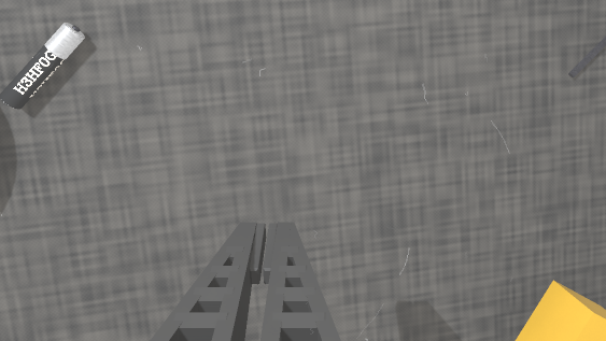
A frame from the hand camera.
[request] I need to know whether the battery at pixel column 42, row 66 is less than 70 millimeters from the hand's fingertips.
[reply] nope
[request] How far do the arm's fingertips sit from pixel column 534, row 168? A rough figure will do.
[reply] 195 millimeters
[request] How far does the hand have to reach forward to get level with pixel column 544, row 188? A rough figure will do.
[reply] 122 millimeters
